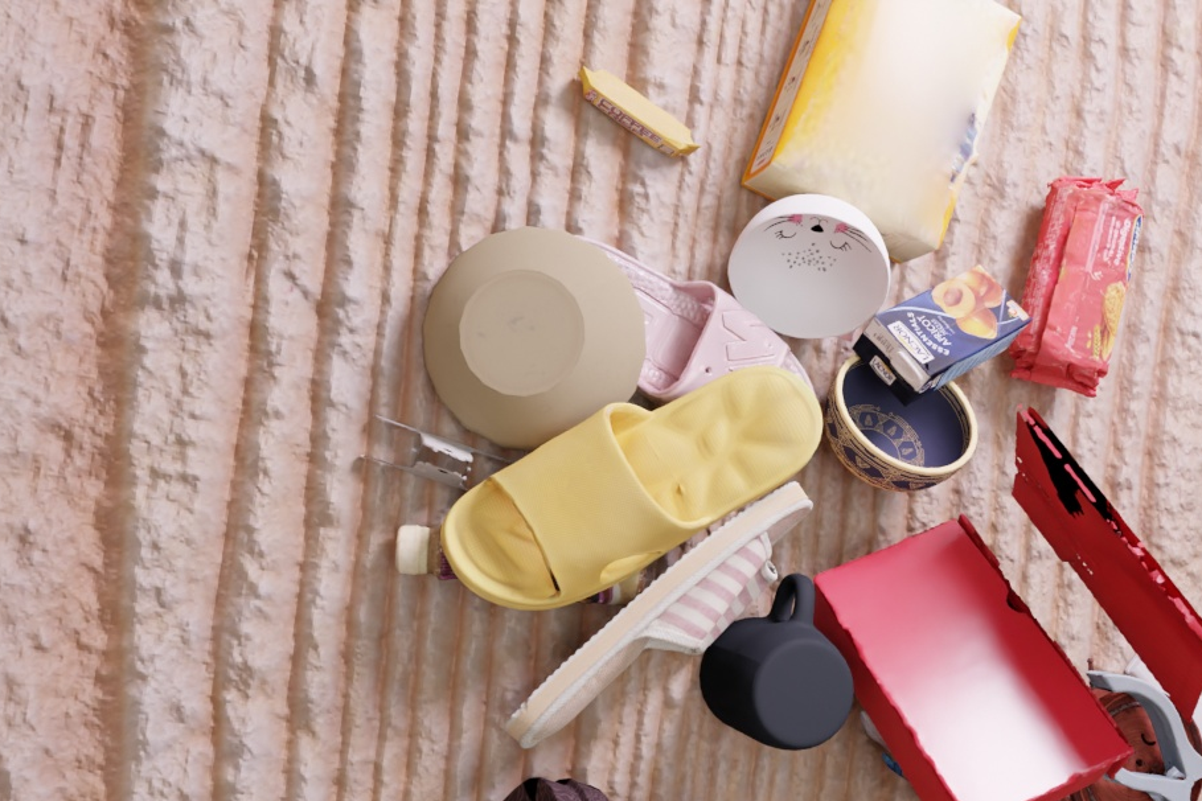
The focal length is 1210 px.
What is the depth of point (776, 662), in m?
0.815
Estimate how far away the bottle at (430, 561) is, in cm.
82.0
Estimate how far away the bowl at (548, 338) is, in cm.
79.9
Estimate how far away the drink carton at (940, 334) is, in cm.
89.5
